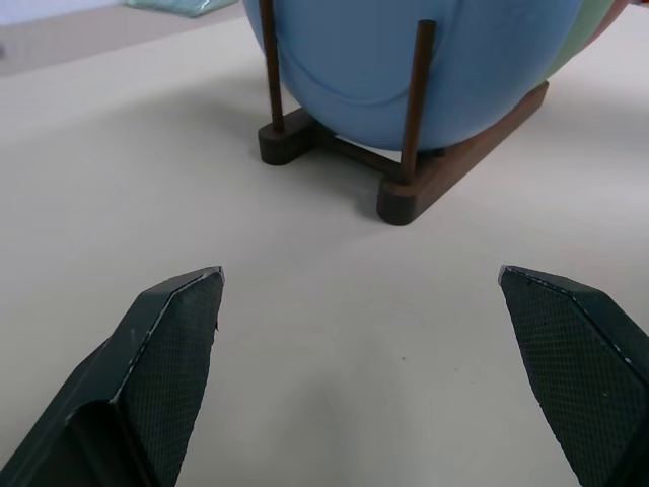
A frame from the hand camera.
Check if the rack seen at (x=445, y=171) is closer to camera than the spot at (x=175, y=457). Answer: no
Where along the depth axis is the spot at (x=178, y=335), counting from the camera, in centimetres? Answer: 7.5 centimetres
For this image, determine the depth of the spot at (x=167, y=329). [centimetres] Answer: 7.1 centimetres
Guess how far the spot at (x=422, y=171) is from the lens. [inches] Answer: 8.8 inches
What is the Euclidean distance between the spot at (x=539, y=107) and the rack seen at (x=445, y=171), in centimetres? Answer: 15.8 centimetres
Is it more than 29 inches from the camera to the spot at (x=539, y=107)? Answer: no
